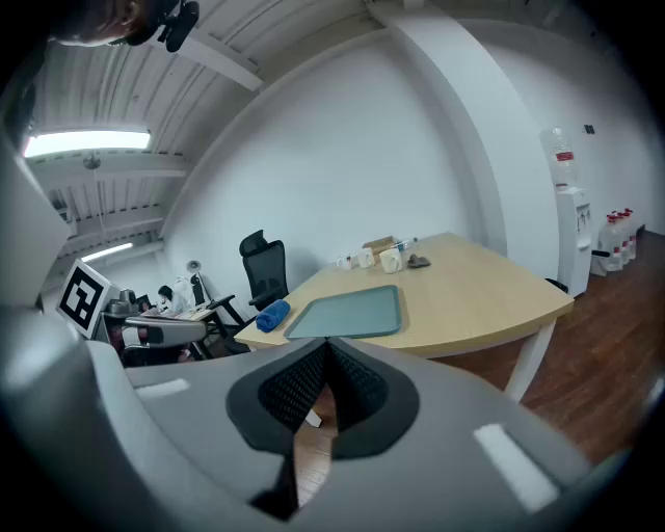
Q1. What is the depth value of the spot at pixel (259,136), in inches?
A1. 47.8 inches.

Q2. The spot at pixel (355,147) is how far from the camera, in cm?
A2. 99.3 centimetres.

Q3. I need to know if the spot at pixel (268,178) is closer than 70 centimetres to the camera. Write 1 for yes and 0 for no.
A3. 0

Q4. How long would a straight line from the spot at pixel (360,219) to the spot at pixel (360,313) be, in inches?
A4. 34.1 inches.

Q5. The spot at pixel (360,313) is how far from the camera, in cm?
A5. 43.5 centimetres.

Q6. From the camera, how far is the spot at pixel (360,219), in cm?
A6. 115.1 centimetres.

